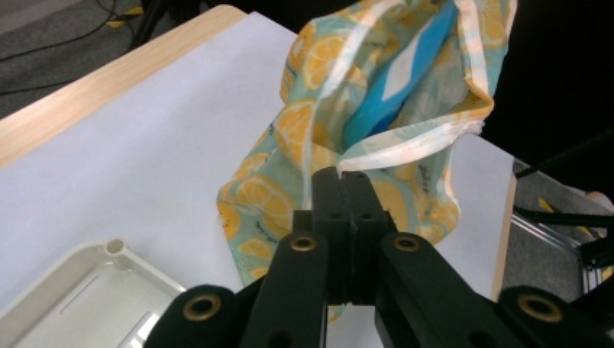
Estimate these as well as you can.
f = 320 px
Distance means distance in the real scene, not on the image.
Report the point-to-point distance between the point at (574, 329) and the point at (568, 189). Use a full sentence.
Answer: A string stretched from the point at (574, 329) to the point at (568, 189) would measure 192.4 cm.
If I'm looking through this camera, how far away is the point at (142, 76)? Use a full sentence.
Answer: Looking through the camera, the point at (142, 76) is about 42.2 cm away.
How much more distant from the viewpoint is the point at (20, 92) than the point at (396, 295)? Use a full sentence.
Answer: In this image, the point at (20, 92) is behind the point at (396, 295) by roughly 106.2 cm.
